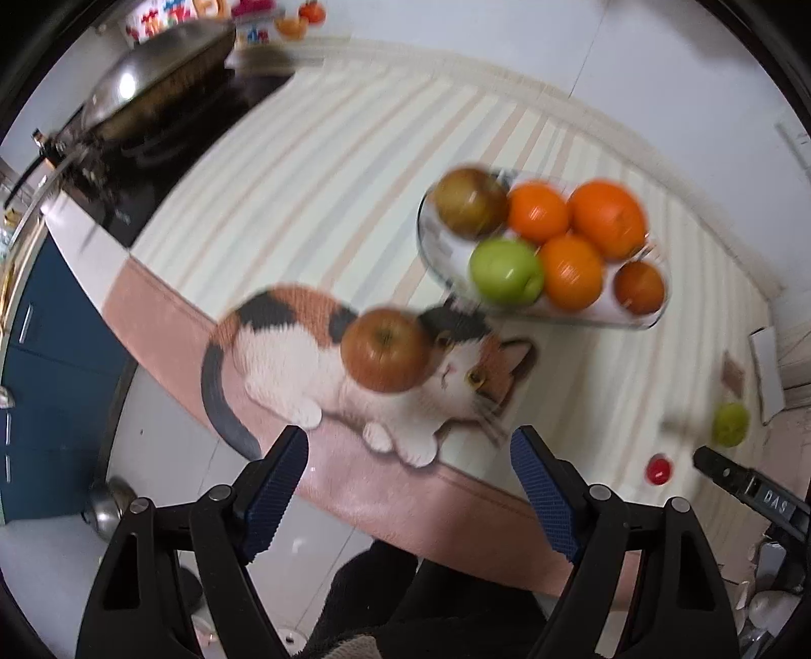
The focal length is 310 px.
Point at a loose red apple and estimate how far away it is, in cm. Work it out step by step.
Pixel: (388, 350)
Opposite edges: (357, 318), (419, 384)
Apparent size = sqrt((419 - 357)**2 + (384 - 318)**2) = 91 px
Actual size ~ 6.0 cm
Distance from the camera = focal length * actual size / apparent size = 310 * 6.0 / 91 = 20.4 cm
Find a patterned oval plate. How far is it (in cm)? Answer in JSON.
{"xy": [431, 254], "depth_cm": 24.6}
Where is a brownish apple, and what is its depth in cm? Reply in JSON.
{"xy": [469, 203], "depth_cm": 21.9}
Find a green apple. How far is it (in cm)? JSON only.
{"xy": [505, 271], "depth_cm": 20.5}
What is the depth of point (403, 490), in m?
0.225
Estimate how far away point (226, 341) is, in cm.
25.4
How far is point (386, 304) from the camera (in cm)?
26.3
